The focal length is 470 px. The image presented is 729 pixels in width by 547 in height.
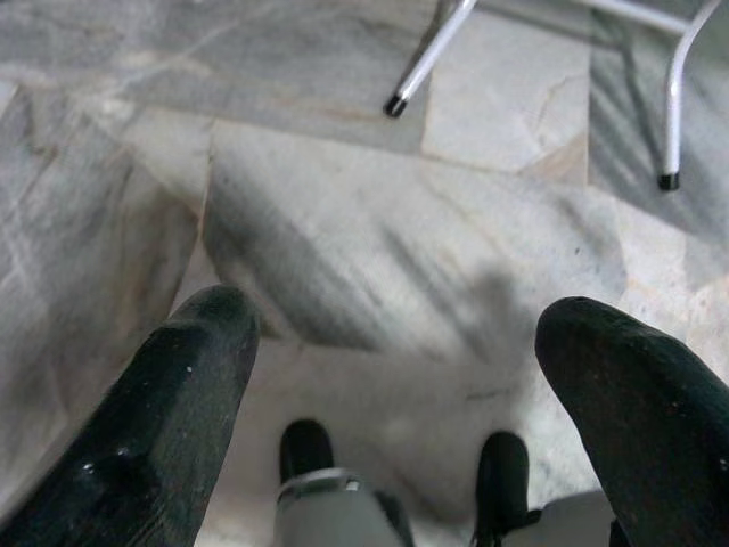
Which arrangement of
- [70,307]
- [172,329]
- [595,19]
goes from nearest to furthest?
[172,329] < [70,307] < [595,19]

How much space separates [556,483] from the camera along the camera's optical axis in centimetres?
66.5

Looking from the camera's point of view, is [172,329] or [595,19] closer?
[172,329]

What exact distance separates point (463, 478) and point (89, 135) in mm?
724

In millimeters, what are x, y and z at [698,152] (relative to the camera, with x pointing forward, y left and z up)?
(856, -603, 221)

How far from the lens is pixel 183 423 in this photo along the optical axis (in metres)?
0.063

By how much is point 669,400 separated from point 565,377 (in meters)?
0.028

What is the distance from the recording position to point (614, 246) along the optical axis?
2.539 ft

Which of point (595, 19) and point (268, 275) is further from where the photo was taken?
point (595, 19)

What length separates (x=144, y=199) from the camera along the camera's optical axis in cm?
66.9

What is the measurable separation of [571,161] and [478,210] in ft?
0.662

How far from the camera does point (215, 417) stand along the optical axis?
73mm

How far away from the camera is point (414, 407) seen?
0.659m

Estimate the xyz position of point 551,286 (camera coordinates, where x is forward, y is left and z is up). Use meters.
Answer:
(0.735, -0.285, -0.024)

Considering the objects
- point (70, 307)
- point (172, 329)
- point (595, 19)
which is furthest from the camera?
point (595, 19)

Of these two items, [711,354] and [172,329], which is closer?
[172,329]

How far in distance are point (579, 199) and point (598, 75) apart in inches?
10.21

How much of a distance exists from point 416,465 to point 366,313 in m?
0.222

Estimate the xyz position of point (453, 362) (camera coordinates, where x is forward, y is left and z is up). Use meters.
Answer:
(0.681, -0.120, -0.134)

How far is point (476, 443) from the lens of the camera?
66.0 centimetres

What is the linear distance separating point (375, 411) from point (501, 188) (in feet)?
1.334

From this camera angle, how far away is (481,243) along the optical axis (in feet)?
2.396

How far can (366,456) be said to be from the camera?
636 mm
